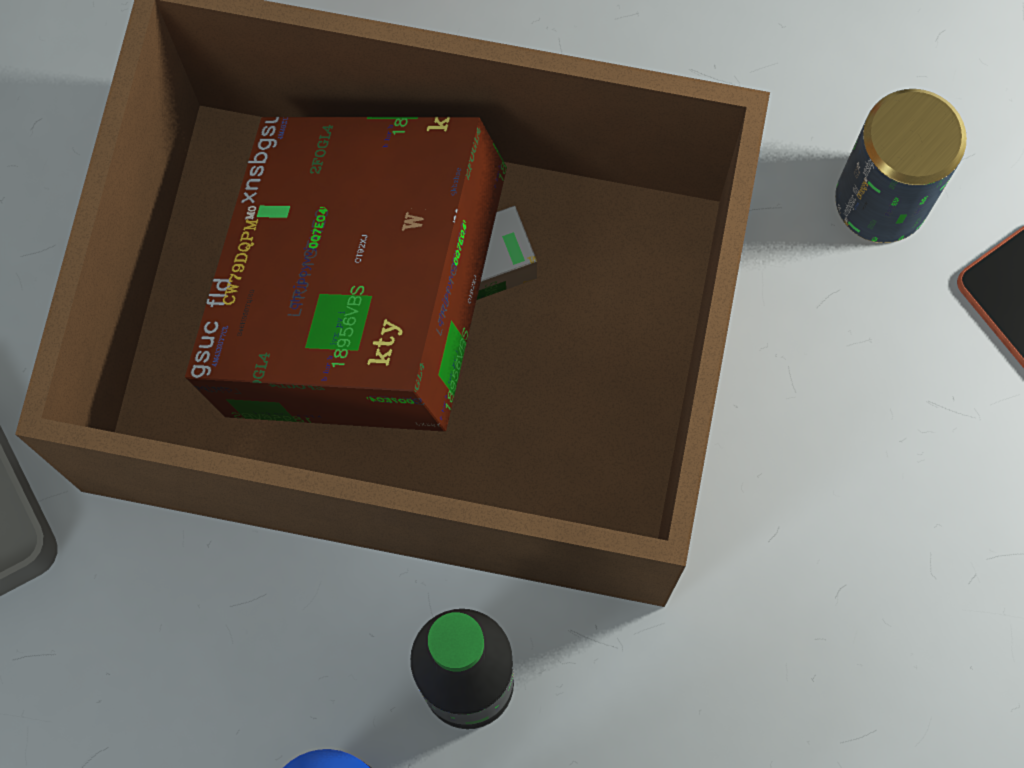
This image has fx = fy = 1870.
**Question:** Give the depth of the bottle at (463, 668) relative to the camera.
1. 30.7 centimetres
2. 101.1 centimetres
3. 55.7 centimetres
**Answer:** 2.

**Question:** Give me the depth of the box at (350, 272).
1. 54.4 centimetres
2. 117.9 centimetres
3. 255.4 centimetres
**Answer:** 2.

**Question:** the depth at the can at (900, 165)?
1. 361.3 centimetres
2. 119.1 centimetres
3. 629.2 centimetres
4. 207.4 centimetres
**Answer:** 2.

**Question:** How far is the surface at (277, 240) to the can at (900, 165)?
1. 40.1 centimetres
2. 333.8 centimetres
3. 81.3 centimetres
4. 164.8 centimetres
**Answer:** 1.

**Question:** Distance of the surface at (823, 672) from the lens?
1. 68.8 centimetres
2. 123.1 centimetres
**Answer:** 2.

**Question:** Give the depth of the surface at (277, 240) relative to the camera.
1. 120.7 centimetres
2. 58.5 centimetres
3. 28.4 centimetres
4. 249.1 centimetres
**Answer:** 1.

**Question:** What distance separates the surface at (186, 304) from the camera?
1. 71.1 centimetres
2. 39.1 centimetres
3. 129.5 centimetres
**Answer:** 3.

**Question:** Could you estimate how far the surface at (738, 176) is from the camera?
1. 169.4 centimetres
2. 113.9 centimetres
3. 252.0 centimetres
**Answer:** 2.

